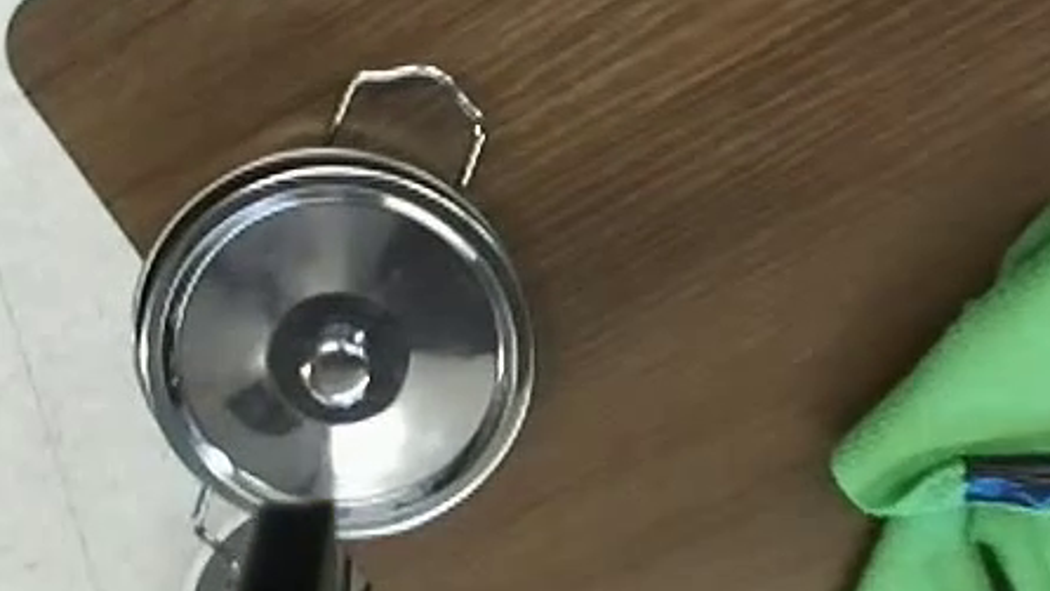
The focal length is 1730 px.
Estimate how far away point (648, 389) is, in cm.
46.3
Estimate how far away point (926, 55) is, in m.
0.43
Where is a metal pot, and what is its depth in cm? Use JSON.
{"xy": [328, 293], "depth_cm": 40.6}
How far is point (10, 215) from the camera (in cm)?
113.4
